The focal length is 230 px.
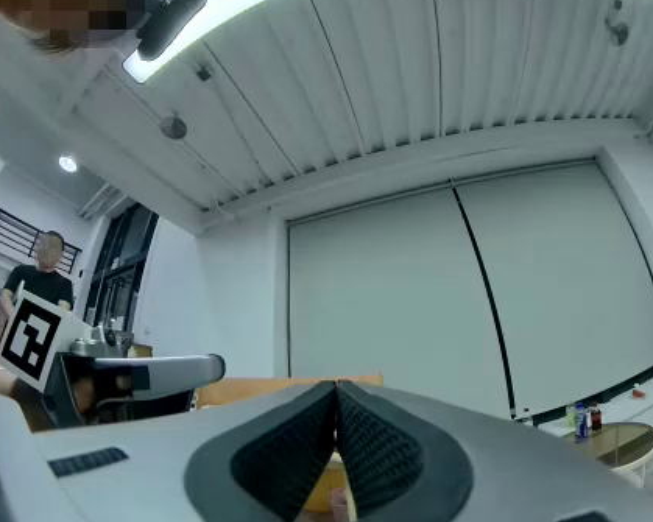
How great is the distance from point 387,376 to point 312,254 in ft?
4.33

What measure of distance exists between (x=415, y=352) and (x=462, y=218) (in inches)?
48.86

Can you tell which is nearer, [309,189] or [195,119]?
[195,119]

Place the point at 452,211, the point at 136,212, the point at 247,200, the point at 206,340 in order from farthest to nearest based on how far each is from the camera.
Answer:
the point at 136,212
the point at 247,200
the point at 206,340
the point at 452,211

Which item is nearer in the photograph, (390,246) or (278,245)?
(390,246)

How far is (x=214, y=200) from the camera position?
2.67m

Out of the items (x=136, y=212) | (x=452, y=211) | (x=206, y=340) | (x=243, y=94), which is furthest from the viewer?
(x=136, y=212)

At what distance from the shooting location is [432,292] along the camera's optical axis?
1.79m

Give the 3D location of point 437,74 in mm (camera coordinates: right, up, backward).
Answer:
(833, 1439, -1420)

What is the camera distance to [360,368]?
177.4cm

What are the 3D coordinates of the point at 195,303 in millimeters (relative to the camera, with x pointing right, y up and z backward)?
(-1464, -466, -2427)

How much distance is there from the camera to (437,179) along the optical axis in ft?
6.89

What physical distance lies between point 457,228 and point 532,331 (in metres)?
1.05

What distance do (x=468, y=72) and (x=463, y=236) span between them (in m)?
1.35

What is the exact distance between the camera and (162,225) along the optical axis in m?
3.38

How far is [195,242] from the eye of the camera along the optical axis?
2833 mm

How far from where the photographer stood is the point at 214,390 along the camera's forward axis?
185.2 cm

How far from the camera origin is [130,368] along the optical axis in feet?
0.48

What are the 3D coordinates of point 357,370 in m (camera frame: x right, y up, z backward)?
(0.247, -0.878, -1.776)

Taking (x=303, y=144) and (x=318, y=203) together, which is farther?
(x=318, y=203)

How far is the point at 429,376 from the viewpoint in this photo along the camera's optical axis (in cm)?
156.4

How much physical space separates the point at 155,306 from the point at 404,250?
3.13 m

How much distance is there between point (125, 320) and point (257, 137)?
3.94 metres
